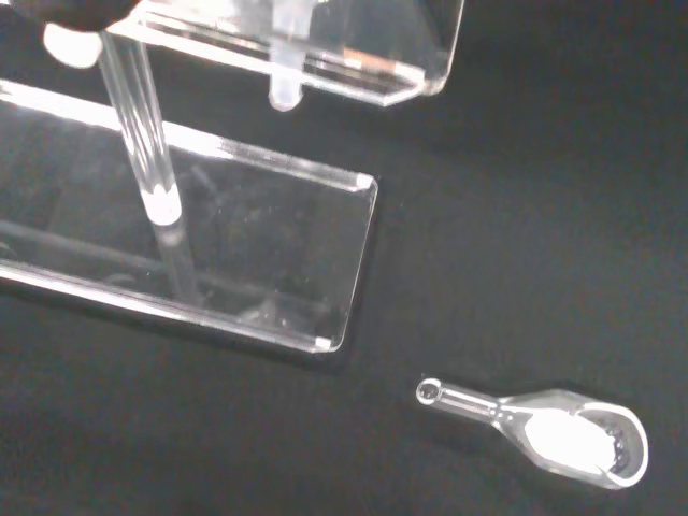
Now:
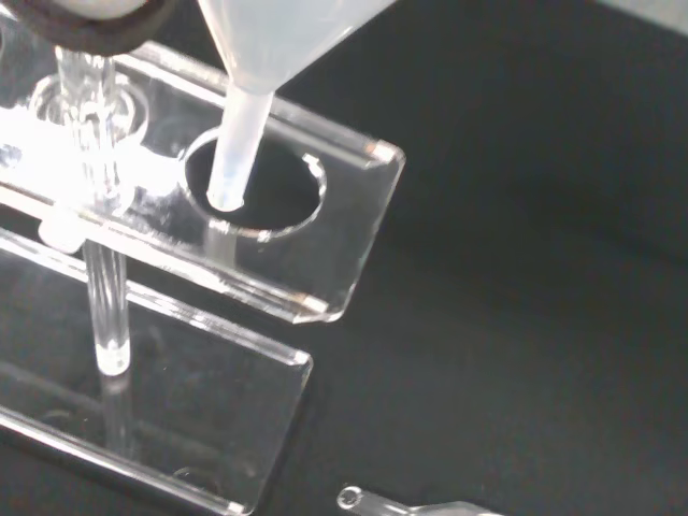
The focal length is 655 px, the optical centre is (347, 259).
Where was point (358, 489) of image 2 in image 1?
[438, 382]
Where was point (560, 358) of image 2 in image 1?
[668, 214]
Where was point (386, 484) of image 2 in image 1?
[467, 372]
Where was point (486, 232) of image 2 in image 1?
[574, 67]
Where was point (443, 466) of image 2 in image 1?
[532, 348]
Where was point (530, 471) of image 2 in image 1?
[634, 347]
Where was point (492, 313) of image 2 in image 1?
[585, 166]
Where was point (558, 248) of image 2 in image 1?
[664, 80]
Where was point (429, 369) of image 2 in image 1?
[511, 239]
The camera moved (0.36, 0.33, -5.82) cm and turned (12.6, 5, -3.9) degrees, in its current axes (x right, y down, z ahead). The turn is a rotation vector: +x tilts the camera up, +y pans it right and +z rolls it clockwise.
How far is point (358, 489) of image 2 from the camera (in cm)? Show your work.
In image 1: (438, 382)
Lens distortion: small
With the camera's turn undone = (438, 382) rotated by (-12.6, -5, 3.9) degrees = (370, 543)
Shift in y = 543 − 489 = 54 px
Pixels from centre = 543 − 259 = 284 px
Depth = (focal length × move down − pixels from centre × move ahead) ÷ shift = (655 × 0.33 − 284 × (-5.82)) ÷ 54 = (216.15 − (-1652.88)) ÷ 54 = 1869.03 ÷ 54 = 34.6 cm
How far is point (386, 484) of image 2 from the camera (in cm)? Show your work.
In image 1: (467, 372)
Lens distortion: small
With the camera's turn undone = (467, 372) rotated by (-12.6, -5, 3.9) degrees = (401, 533)
Shift in y = 533 − 484 = 49 px
Pixels from centre = 533 − 259 = 274 px
Depth = (focal length × move down − pixels from centre × move ahead) ÷ shift = (655 × 0.33 − 274 × (-5.82)) ÷ 49 = (216.15 − (-1594.68)) ÷ 49 = 1810.83 ÷ 49 = 37.0 cm
